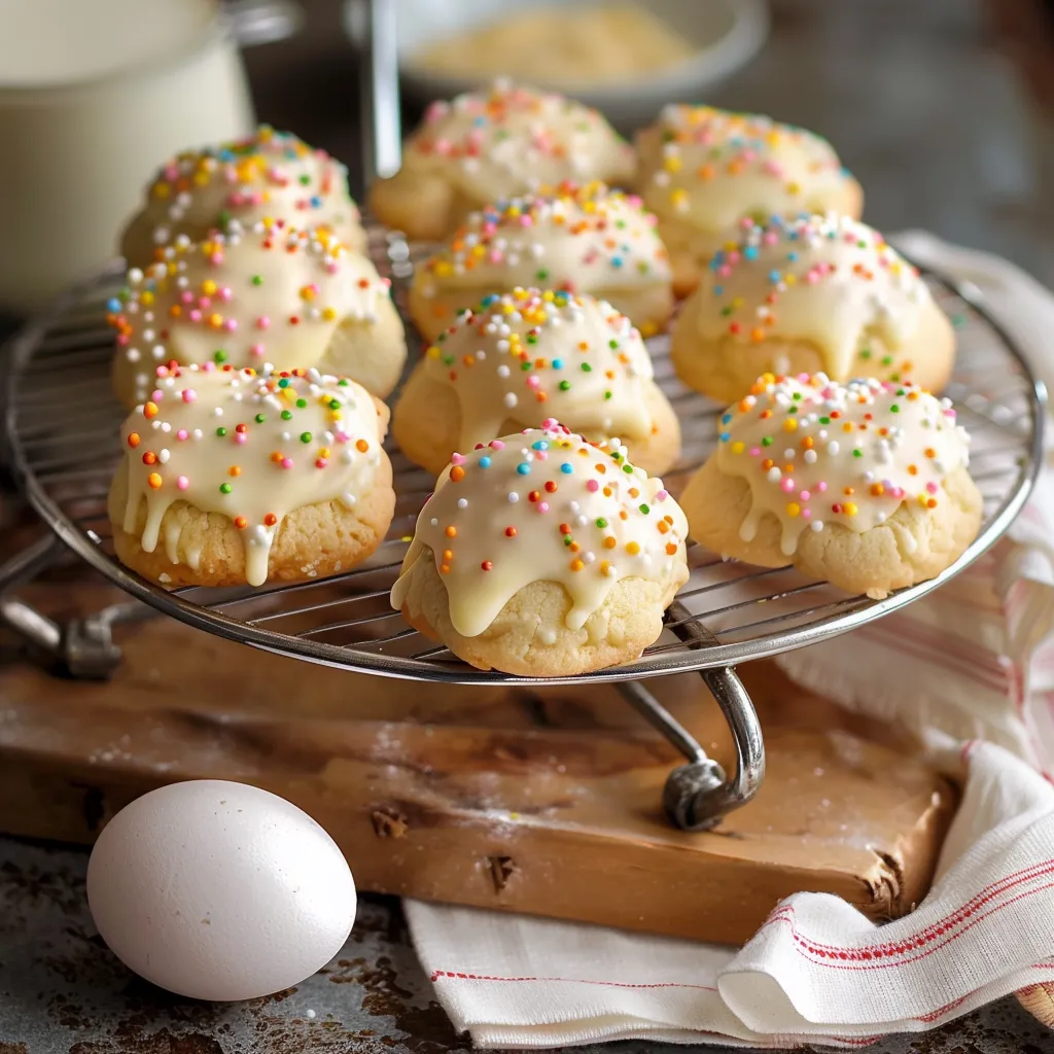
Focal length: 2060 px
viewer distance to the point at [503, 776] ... 45.6 cm
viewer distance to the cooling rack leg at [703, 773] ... 44.1 cm
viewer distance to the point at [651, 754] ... 46.5 cm
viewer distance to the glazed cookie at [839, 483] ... 43.1 cm
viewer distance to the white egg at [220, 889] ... 39.4 cm
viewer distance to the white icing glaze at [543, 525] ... 40.8 cm
